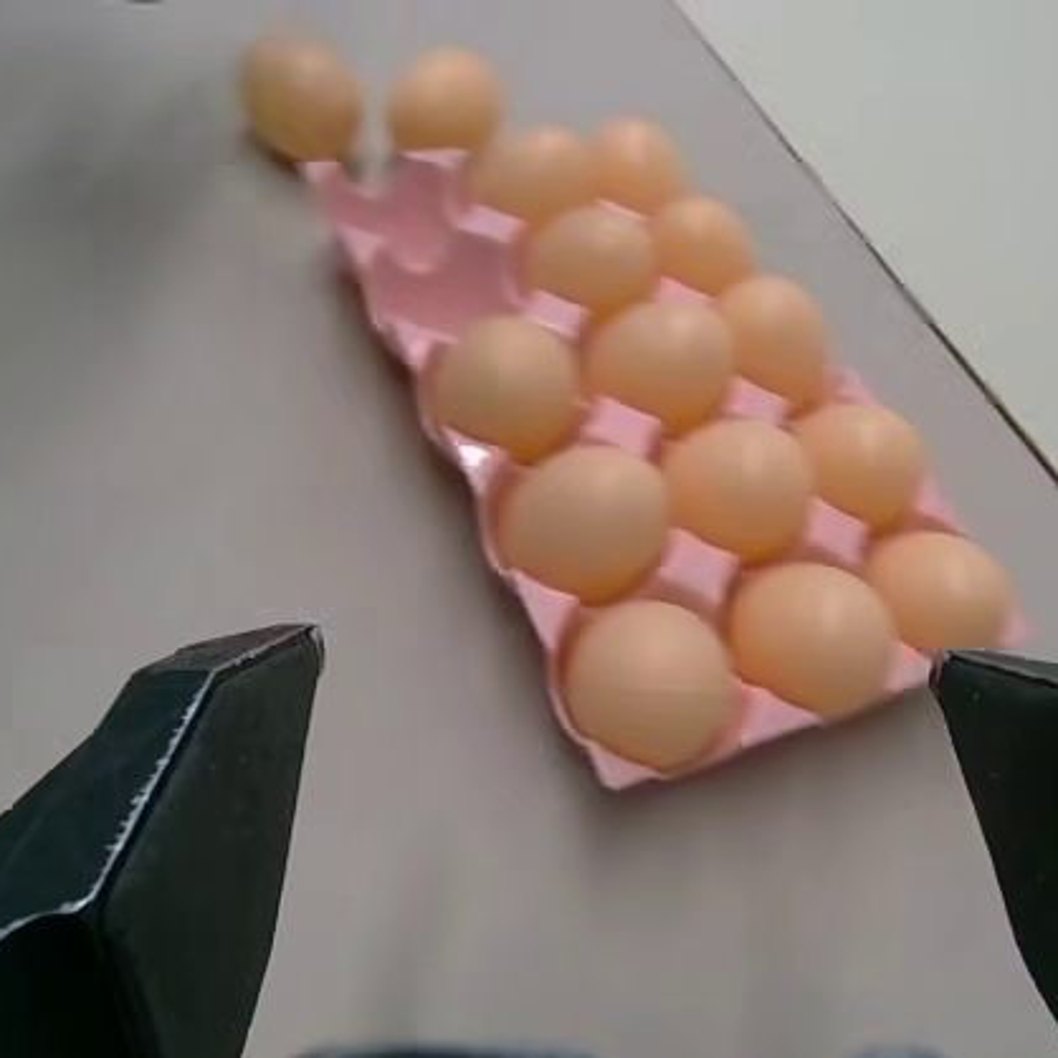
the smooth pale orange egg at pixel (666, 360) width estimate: 4.0 cm.
